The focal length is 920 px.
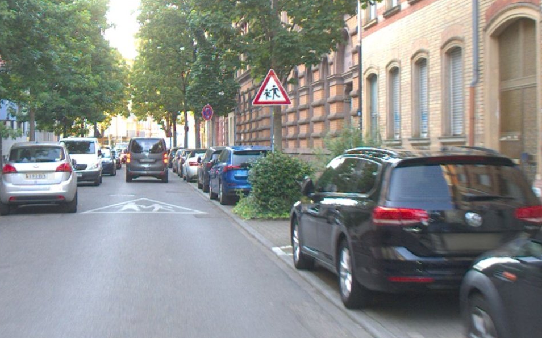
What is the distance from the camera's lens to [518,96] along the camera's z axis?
17.6 metres

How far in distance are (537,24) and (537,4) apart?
33 cm

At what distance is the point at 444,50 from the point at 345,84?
10953 mm

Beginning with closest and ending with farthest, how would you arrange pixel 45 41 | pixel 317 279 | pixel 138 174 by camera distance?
pixel 317 279
pixel 45 41
pixel 138 174

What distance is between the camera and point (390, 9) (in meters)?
25.8

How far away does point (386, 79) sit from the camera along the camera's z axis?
2607 centimetres

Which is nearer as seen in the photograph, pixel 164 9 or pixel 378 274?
pixel 378 274

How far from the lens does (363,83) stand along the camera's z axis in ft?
93.6

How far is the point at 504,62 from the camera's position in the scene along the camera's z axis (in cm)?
1804

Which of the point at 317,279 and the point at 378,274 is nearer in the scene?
the point at 378,274

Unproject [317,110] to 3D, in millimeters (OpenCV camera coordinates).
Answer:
(1774, -2165, 35939)

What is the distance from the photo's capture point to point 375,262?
799 centimetres

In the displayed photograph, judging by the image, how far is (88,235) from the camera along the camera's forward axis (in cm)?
1578

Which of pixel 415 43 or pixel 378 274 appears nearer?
pixel 378 274

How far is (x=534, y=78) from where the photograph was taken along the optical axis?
55.4ft

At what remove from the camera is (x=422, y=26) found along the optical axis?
22.7 metres

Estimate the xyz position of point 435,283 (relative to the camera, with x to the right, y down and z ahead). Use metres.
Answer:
(1.36, 0.91, 7.90)

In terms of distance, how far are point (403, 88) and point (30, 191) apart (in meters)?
10.1

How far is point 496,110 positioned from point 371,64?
944cm

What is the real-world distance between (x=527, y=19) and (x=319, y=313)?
32.0 ft

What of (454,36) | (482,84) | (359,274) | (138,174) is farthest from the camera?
(138,174)

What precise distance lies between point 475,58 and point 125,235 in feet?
26.8

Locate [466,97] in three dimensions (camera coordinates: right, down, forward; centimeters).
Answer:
(409, -144, 1982)
